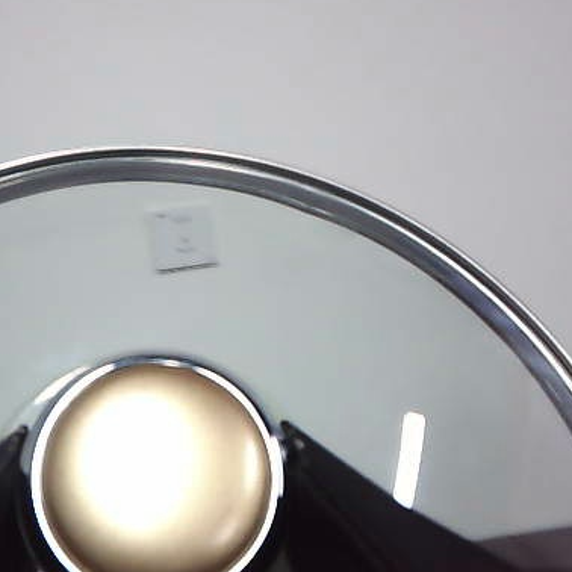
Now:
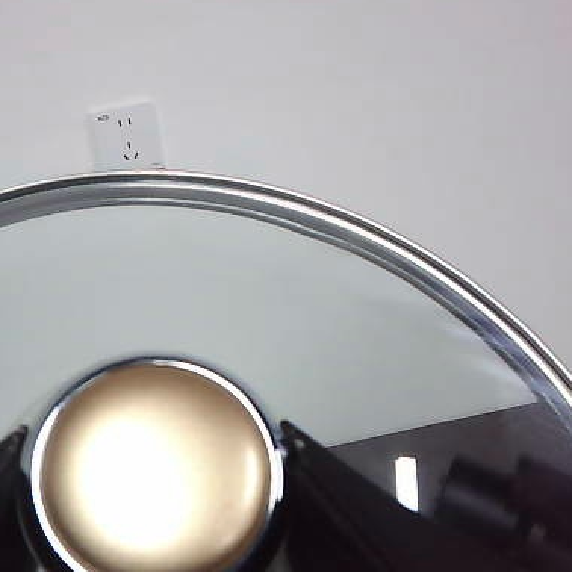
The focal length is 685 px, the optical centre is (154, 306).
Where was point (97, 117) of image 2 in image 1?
[156, 215]
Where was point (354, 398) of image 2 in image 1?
hidden
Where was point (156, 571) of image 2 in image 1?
moved
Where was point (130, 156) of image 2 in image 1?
[186, 247]
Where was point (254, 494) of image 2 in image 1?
moved
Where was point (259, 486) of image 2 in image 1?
moved
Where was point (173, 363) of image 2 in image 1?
moved
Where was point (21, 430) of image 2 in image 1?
on the gripper
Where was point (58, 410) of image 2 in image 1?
moved
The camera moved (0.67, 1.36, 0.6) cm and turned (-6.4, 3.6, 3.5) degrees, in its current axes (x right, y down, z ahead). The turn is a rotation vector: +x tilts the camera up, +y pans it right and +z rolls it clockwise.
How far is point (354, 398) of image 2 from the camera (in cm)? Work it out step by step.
Match in image 1: hidden, so can't triangulate
Estimated depth: about 81.5 cm
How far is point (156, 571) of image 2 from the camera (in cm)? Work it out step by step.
Match in image 1: it moved, so can't triangulate
Estimated depth: about 9.4 cm
